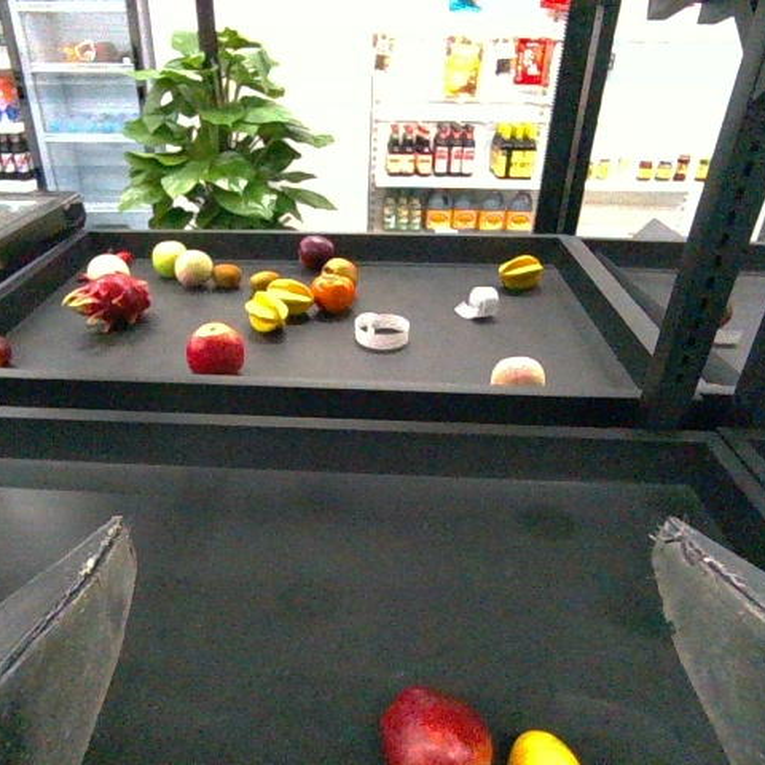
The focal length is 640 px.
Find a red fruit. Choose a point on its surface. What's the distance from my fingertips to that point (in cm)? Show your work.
Where the fingertips would meet: pixel (377, 532), depth ≈ 10.0 cm
Red fruit: pixel (431, 729), depth ≈ 47.6 cm
Forward = object depth - fingertip depth = 47.6 - 10.0 = 37.6 cm
Right of the fingertips ≈ 7.0 cm
Down from the fingertips ≈ 23.4 cm
Straight-line distance = sqrt(forward^2 + right^2 + down^2) = sqrt(37.6^2 + 7.0^2 + 23.4^2) = 44.8 cm
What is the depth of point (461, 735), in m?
0.472
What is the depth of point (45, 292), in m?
1.305
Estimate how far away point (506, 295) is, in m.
1.325
